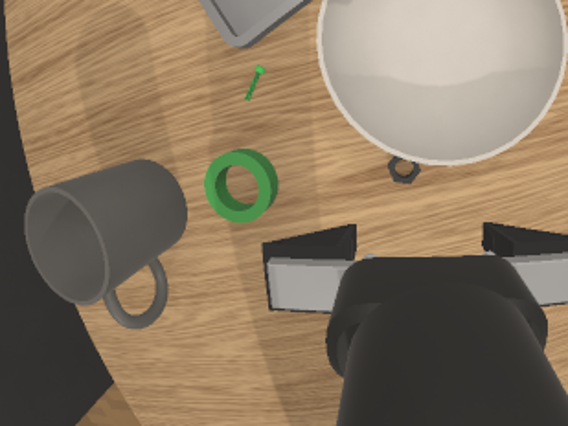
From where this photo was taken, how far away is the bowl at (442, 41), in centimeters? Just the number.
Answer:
23.4
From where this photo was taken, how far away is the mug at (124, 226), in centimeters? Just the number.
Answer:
24.5
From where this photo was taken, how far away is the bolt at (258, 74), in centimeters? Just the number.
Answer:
27.2
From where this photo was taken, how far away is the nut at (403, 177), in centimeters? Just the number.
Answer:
26.5
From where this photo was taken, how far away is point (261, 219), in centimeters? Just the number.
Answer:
30.7
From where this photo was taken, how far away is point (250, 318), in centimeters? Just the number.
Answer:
33.6
